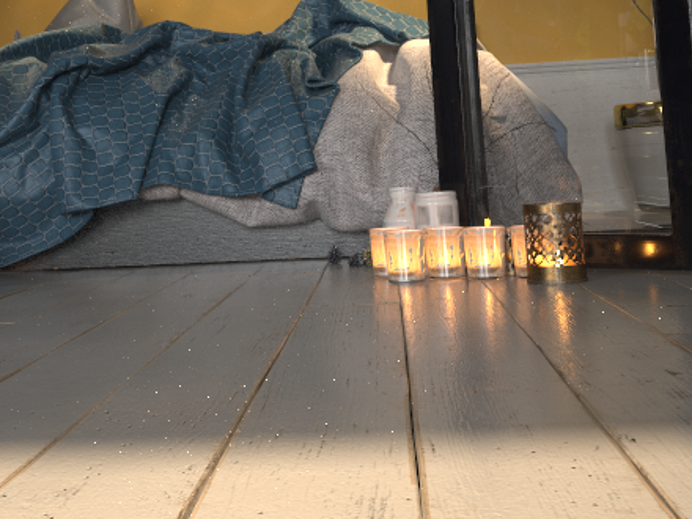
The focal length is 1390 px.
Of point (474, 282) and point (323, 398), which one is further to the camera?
point (474, 282)

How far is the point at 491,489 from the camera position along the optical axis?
1.02 metres

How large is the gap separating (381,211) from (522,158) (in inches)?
21.9

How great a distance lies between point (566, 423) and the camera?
4.10ft

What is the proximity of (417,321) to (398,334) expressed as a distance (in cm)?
14

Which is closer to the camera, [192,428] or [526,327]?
[192,428]

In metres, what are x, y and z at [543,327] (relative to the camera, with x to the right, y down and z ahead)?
(0.26, 0.09, 1.93)

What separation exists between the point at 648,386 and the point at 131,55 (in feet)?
7.76

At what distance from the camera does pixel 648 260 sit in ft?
8.68

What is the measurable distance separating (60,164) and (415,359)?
189 cm

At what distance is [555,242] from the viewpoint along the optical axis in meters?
2.56

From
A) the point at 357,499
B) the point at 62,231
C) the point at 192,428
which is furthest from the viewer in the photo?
the point at 62,231

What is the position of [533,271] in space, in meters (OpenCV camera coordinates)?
(0.33, 0.02, 2.58)

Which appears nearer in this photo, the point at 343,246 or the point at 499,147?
the point at 499,147

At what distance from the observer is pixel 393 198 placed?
9.72 feet

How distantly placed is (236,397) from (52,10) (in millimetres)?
4479

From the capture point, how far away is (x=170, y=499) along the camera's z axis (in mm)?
1018

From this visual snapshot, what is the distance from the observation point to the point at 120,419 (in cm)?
136

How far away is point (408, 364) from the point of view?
1.64 metres

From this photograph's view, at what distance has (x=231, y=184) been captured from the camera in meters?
3.36

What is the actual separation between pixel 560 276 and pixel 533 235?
118 millimetres

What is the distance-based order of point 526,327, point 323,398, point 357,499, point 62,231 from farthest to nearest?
point 62,231, point 526,327, point 323,398, point 357,499

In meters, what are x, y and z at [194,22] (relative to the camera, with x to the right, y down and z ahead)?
(-0.62, -0.96, 5.63)
